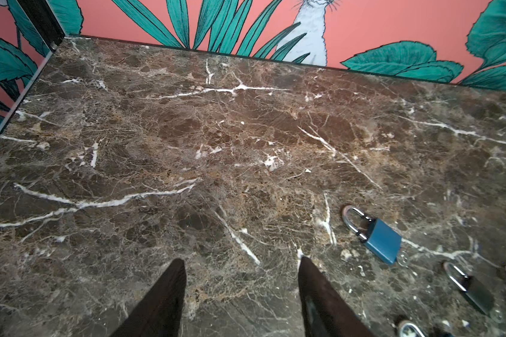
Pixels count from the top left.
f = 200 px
**Question:** In the photo, is the black padlock seen at (x=475, y=293) right or left of the blue padlock seen at (x=381, y=239)?
**Answer:** right

**Question:** moving the gripper 30 centimeters forward: do the fingertips end up past the blue padlock seen at (x=381, y=239)?
**Answer:** yes

**Question:** In the image, should the black padlock seen at (x=475, y=293) move up or down to reach the blue padlock seen at (x=381, y=239)?
**Answer:** up

